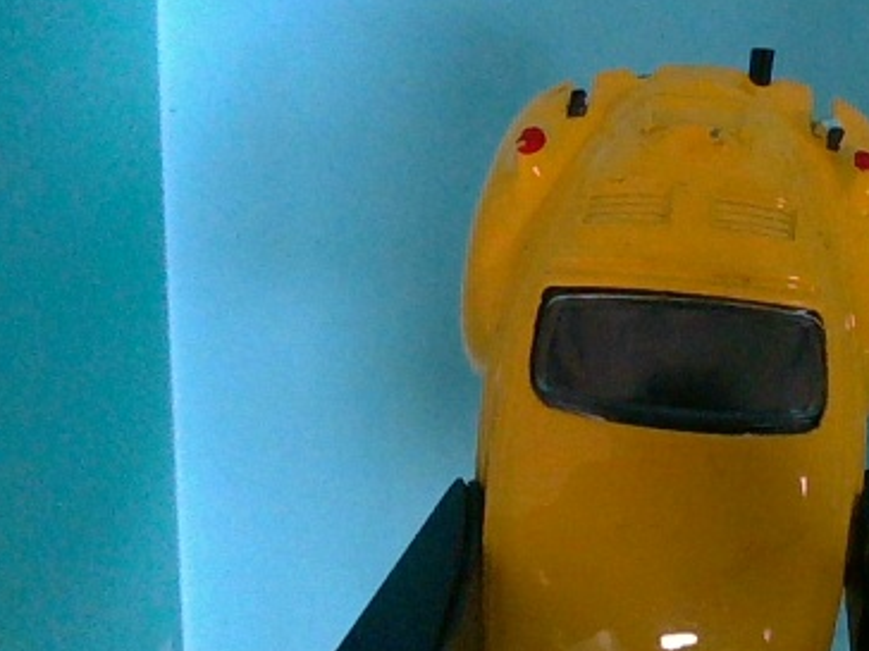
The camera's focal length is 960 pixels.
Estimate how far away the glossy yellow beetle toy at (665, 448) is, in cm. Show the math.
Physical size ≈ 3.4 cm
Endpoints: (478, 448), (865, 448)
Size in the image = 865 - 478 = 387 px
Distance from the camera = focal length · physical size / size in the image = 960 · 3.4 / 387 = 8.4 cm
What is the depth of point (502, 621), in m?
0.084
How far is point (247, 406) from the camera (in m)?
0.147
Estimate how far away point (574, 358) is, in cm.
8.3
